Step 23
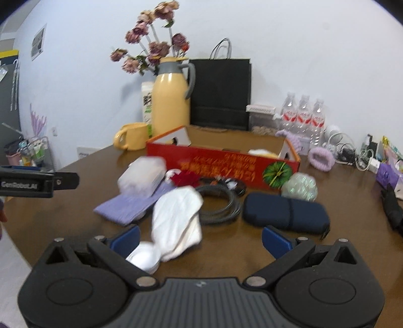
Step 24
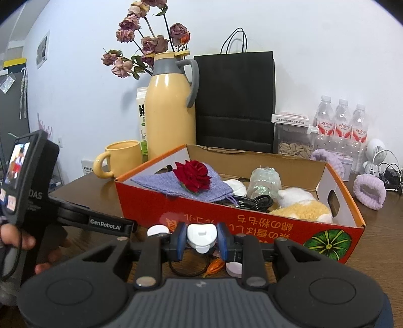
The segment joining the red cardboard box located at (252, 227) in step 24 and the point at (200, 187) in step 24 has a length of 4 in.
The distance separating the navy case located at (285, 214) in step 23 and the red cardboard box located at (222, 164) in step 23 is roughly 7 in.
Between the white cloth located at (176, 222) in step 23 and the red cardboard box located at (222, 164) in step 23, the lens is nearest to the white cloth.
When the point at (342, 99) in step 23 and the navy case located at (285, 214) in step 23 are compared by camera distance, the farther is the point at (342, 99) in step 23.
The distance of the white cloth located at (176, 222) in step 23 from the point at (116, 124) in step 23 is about 40 in.
